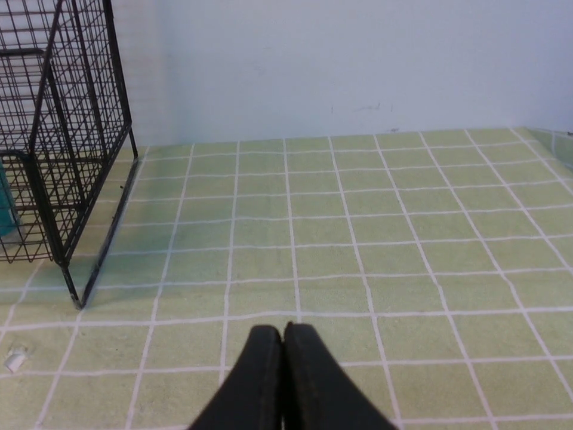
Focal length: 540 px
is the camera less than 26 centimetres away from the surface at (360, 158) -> No.
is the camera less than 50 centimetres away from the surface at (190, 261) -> Yes.
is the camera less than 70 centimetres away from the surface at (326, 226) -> Yes.
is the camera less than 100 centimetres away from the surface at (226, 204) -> Yes.
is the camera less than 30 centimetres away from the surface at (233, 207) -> No.
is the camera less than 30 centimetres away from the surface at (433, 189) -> No.
